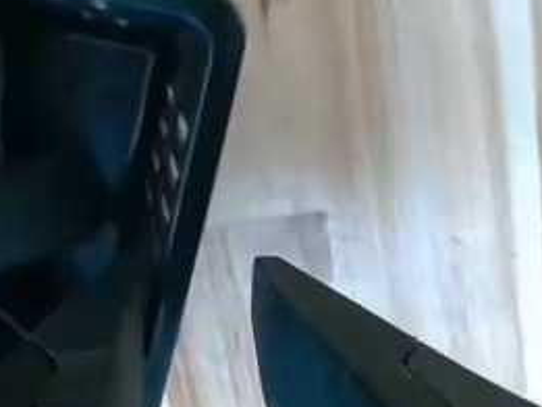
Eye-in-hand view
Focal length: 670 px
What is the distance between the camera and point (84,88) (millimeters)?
140 mm.
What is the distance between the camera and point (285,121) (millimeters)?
146 mm.
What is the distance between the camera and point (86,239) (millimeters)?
132 mm.
